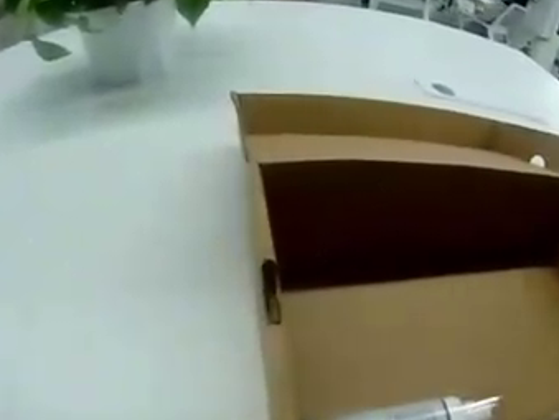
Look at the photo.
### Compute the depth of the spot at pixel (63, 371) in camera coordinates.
17.7 centimeters

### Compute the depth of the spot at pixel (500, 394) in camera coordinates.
17.5 centimeters

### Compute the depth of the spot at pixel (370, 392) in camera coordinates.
17.9 centimeters

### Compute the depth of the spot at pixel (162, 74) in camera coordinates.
47.3 centimeters

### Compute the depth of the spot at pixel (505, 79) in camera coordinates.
64.0 centimeters

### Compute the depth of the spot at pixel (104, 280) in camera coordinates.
22.8 centimeters

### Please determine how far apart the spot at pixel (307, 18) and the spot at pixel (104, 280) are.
74.0 centimeters

